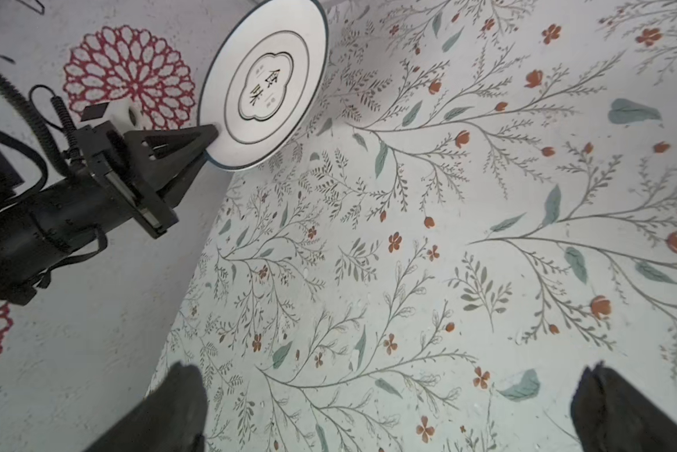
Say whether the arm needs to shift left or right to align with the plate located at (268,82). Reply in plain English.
From the hand's current position, the plate located at (268,82) is to the left.
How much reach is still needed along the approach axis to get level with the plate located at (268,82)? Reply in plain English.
To be level with the plate located at (268,82), the gripper must still advance 328 mm.
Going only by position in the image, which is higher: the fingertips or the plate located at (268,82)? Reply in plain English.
The plate located at (268,82) is higher in the image.
